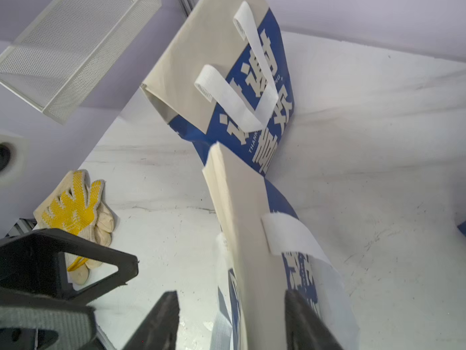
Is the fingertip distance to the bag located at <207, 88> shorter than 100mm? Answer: No
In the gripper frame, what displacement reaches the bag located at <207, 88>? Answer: Left by 26mm, then up by 57mm, then forward by 199mm
